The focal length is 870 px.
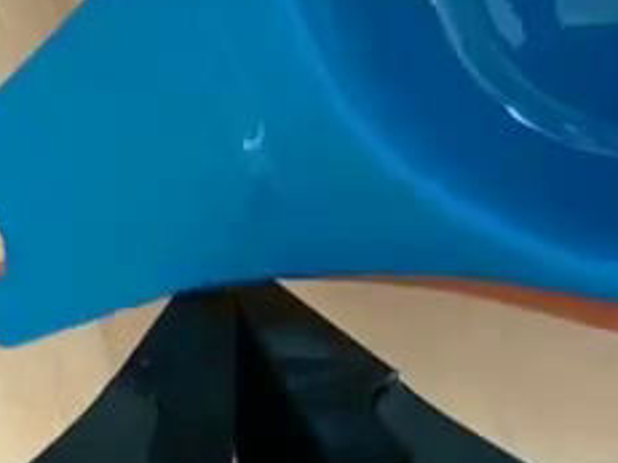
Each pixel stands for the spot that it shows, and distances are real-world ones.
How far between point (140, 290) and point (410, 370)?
58 millimetres

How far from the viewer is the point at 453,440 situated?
0.225ft

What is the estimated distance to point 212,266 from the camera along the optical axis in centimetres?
9.4

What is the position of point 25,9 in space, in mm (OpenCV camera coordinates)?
(-54, -42, 156)

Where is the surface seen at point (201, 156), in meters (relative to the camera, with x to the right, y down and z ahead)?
(-0.012, -0.008, 0.092)

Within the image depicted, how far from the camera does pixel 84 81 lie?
9.8cm

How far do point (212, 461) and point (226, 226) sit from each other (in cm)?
3.5

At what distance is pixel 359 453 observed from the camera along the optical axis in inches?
2.58

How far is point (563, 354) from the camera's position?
0.452ft

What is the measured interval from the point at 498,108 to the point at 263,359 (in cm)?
5.9

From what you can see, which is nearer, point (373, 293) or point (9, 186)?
point (9, 186)

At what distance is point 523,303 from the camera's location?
139 mm

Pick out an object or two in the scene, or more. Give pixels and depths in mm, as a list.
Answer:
- blue cup (560, 17): 124 mm

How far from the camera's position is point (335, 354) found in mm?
83

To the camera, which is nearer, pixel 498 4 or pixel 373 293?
pixel 498 4

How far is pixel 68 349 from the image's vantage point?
0.161 m

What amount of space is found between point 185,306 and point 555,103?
63mm
